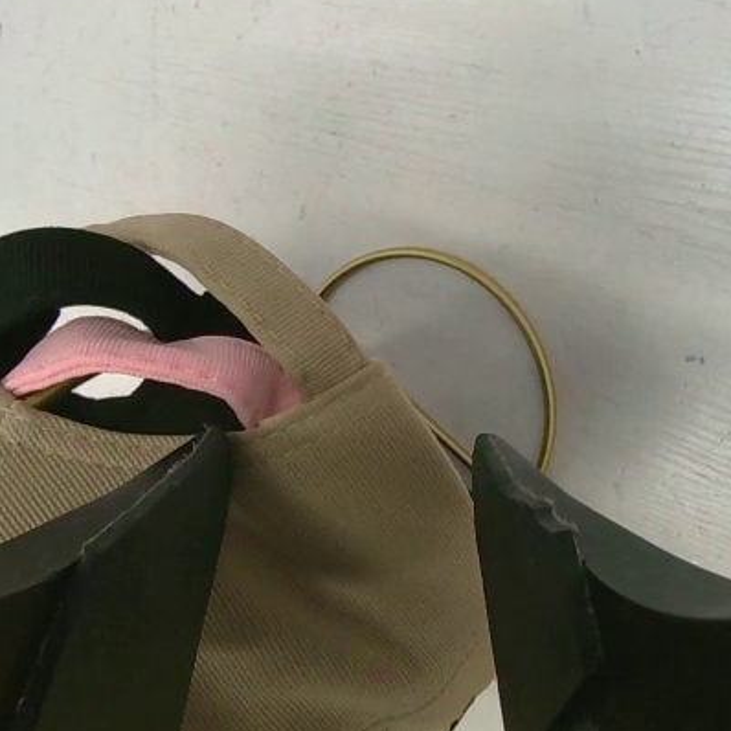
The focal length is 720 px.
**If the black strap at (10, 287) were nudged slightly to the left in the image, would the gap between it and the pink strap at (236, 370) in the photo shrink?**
No

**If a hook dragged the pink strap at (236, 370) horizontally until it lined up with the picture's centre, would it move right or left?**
Right

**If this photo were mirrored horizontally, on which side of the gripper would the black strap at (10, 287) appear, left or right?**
Right

